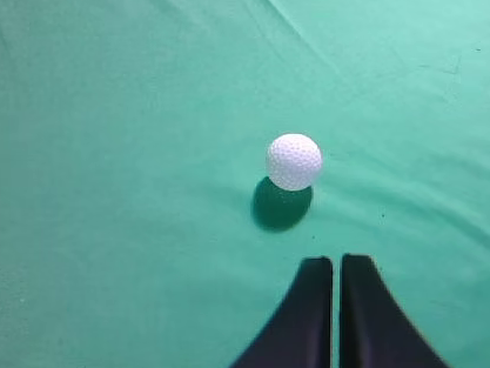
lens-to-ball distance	38 cm
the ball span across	4 cm
